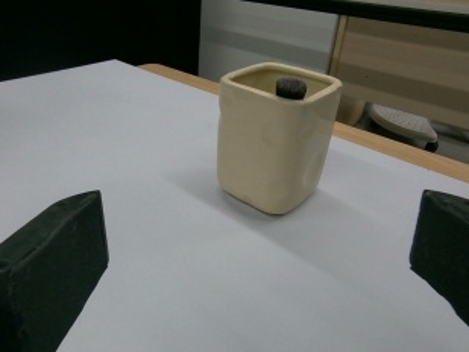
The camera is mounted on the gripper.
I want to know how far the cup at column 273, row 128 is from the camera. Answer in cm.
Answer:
Around 23.6 cm.
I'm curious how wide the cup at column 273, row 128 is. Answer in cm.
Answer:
Around 9.4 cm.
